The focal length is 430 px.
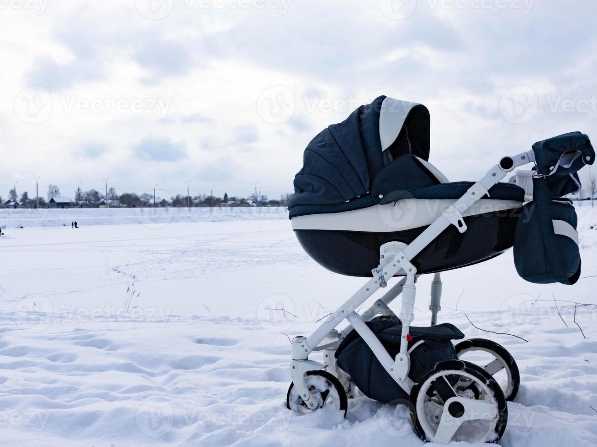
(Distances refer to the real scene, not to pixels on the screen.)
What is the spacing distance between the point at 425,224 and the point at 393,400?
0.91m

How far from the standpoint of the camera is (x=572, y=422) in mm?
2006

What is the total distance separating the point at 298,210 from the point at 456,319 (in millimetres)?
2547

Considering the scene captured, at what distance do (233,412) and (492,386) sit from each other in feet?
4.32

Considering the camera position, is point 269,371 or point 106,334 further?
point 106,334

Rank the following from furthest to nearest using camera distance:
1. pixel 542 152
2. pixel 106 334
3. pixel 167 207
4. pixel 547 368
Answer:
1. pixel 167 207
2. pixel 106 334
3. pixel 547 368
4. pixel 542 152

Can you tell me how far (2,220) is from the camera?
118 ft

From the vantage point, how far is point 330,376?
2153mm

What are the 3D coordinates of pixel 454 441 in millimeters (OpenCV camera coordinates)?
(689, 962, 1863)

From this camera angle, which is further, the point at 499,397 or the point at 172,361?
the point at 172,361

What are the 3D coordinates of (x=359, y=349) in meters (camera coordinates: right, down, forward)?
(0.31, 0.65, 2.18)

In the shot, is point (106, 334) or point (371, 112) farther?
point (106, 334)

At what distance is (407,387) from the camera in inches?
78.6

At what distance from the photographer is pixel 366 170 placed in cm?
202

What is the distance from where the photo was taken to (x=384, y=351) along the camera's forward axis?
2.02 m

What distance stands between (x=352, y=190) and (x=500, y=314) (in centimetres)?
309

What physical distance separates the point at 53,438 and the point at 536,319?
12.9 feet

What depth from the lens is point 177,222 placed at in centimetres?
3582

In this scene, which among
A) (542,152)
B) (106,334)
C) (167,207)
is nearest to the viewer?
(542,152)

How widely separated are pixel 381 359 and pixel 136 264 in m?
8.65

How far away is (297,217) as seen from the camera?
7.39 ft

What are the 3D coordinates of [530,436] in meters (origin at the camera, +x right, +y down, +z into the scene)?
(1.03, 0.95, 1.87)

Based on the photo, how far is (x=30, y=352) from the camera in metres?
3.29
